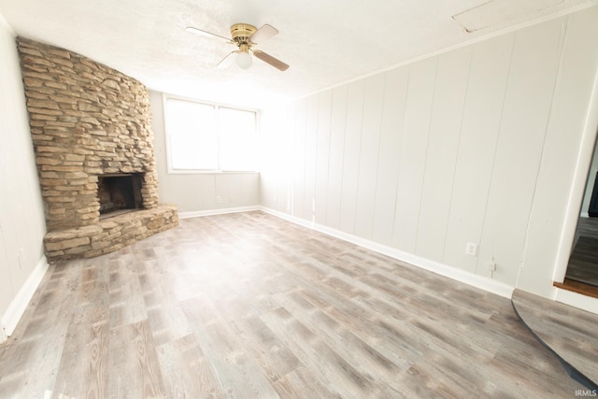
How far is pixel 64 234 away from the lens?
2.68m

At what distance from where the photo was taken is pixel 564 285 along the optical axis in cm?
190

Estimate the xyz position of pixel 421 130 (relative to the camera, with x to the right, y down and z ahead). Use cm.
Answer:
(145, -82, 267)

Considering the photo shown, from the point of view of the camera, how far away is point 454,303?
2.05 m

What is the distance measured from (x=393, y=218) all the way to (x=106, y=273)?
3.44m

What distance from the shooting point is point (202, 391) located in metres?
1.21

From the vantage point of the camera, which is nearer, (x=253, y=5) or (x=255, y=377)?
(x=255, y=377)

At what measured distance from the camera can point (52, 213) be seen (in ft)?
8.95

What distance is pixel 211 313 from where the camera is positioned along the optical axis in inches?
72.7

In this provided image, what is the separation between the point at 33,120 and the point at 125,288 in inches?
85.8

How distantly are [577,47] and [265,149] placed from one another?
4791 millimetres

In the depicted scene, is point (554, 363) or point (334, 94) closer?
point (554, 363)

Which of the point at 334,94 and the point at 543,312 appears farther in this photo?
the point at 334,94

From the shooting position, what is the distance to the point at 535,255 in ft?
6.63

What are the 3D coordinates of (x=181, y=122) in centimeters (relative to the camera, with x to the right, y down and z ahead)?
(-241, -158, 465)

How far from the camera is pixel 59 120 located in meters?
2.66

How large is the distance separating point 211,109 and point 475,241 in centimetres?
515

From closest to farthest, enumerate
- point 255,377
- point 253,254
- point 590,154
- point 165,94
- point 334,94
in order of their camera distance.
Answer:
point 255,377 → point 590,154 → point 253,254 → point 334,94 → point 165,94

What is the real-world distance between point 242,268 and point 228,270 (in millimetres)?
157

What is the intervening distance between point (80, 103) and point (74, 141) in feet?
1.59

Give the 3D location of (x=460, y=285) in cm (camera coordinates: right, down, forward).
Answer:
(168, 90, 236)

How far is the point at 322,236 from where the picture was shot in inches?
152

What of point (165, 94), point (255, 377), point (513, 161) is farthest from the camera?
point (165, 94)
